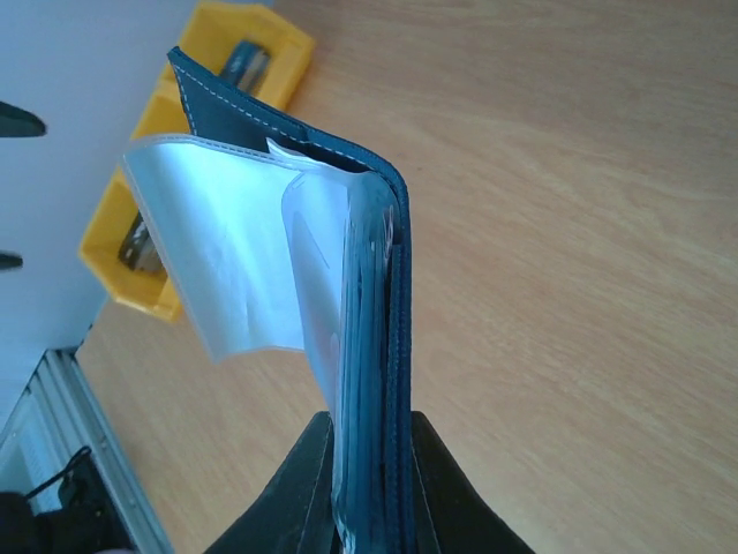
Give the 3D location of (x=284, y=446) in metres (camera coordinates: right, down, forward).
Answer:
(-0.078, 0.164, 0.432)

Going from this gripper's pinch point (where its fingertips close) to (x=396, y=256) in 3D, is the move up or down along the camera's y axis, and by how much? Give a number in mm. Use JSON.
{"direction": "up", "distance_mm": 37}

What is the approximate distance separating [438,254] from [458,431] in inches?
5.68

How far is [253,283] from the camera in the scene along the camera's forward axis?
0.145 metres

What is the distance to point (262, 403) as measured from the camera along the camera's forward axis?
1.506ft

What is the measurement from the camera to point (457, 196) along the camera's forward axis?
15.53 inches

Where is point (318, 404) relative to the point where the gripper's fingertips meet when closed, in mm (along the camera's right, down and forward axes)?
(-44, 88, 326)

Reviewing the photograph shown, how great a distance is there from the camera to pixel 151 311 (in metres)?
0.524

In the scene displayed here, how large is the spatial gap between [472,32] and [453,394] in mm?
331

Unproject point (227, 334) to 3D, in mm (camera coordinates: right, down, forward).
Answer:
(-48, 21, 159)

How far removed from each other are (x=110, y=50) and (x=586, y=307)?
25.03 inches

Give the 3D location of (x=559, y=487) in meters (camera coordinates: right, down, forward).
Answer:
(0.131, 0.144, 0.302)

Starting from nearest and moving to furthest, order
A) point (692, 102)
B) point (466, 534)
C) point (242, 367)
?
point (466, 534)
point (692, 102)
point (242, 367)

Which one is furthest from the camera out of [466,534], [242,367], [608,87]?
[242,367]

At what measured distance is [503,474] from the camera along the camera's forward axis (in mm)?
323

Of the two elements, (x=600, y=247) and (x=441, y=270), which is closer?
(x=600, y=247)

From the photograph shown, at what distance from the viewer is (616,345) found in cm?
30.4

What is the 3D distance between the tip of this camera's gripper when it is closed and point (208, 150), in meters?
0.080

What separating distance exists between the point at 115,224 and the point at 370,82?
1.268ft

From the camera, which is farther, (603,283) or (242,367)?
(242,367)

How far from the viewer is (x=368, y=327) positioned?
0.069 metres

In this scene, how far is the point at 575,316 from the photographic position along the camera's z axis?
0.321 m

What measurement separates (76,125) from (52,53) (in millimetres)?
87

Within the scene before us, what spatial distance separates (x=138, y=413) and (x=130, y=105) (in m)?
0.418

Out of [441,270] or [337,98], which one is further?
[337,98]

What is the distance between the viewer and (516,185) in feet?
1.207

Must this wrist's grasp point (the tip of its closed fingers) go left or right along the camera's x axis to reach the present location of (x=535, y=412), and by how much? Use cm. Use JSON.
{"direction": "right", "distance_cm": 12.0}
